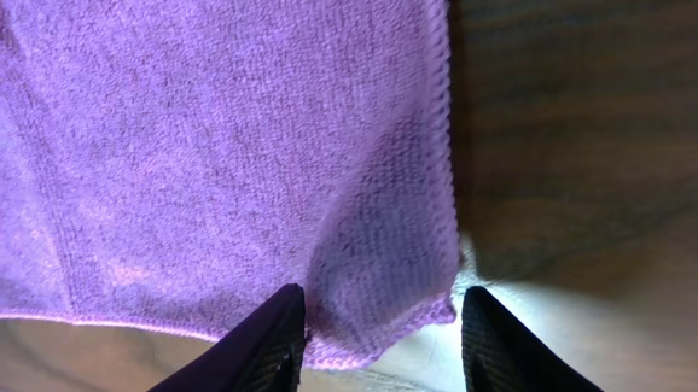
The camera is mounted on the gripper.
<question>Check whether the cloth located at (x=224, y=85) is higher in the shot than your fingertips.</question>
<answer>Yes.</answer>
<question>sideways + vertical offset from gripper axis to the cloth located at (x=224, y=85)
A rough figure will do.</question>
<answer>5 centimetres to the left, then 5 centimetres up.</answer>
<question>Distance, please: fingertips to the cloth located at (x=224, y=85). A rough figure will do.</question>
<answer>About 8 centimetres.</answer>
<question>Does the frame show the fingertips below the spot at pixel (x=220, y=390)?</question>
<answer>No.</answer>
